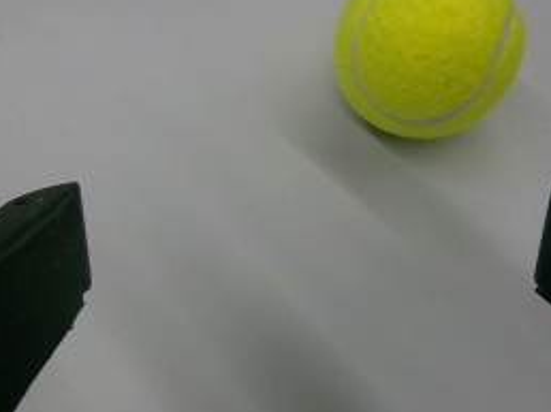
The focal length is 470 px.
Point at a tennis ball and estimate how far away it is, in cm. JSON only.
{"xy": [428, 48], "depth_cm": 14.3}
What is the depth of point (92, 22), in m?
0.227
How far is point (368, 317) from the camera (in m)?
0.158
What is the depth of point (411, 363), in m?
0.151
